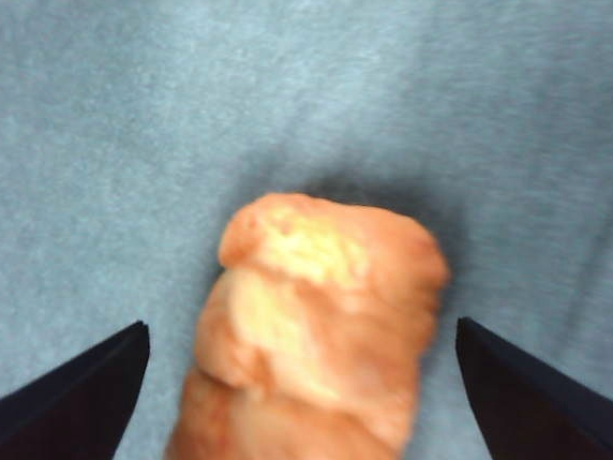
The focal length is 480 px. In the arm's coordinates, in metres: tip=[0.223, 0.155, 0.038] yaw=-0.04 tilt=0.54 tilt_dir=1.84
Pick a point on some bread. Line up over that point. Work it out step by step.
Bread: at (315, 339)
Going straight down, the gripper lands at: (306, 335)
Error right in the picture: about 0.005 m
Error up in the picture: about 0.001 m
Picture right, in the arm's axes = (cos(yaw), sin(yaw)) = (cos(-0.04), sin(-0.04)) = (0.999, -0.040)
Picture up, in the arm's axes = (-sin(yaw), cos(yaw)) = (0.040, 0.999)
Move = error right * picture right + error up * picture up = 0.005 * (0.999, -0.040) + 0.001 * (0.040, 0.999) = (0.005, 0.001) m
New position = tip + move = (0.223, 0.155) + (0.005, 0.001) = (0.228, 0.156) m
Distance to move = sqrt(0.005^2 + 0.001^2) = 0.005 m
Lined up already (within 0.02 m)? 0.005 < 0.02, so yes
